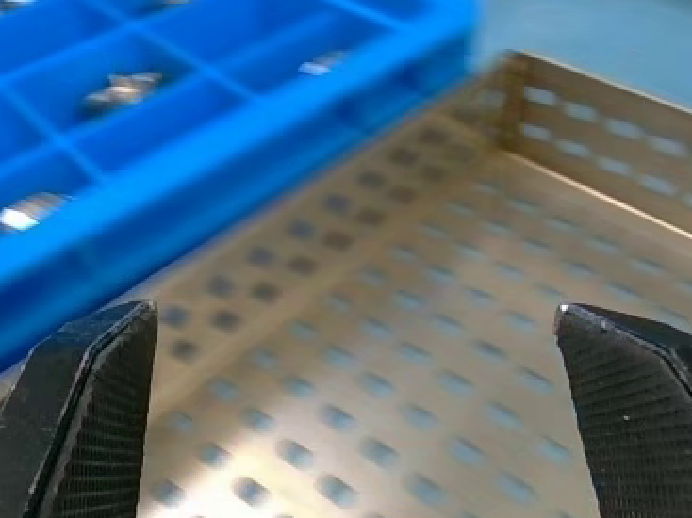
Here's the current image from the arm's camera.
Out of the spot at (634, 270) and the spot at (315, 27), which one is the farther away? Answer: The spot at (315, 27).
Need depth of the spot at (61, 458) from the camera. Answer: 0.065 meters.
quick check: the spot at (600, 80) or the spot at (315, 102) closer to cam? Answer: The spot at (315, 102).
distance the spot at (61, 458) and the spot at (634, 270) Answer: 0.202 meters.
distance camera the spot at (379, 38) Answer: 0.225 meters.
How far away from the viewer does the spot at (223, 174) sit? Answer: 0.194 meters.
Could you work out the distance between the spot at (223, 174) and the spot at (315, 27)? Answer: 0.098 meters.
